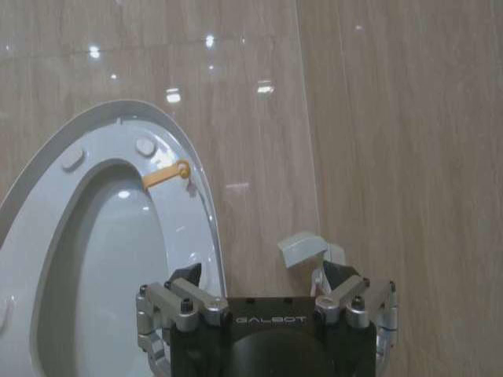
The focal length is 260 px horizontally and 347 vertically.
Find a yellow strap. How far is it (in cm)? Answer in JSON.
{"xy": [181, 168], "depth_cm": 44.9}
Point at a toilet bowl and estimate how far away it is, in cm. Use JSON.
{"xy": [89, 233], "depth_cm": 46.5}
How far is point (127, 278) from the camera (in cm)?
45.6
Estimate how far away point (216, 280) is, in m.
0.36
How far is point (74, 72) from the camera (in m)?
0.73
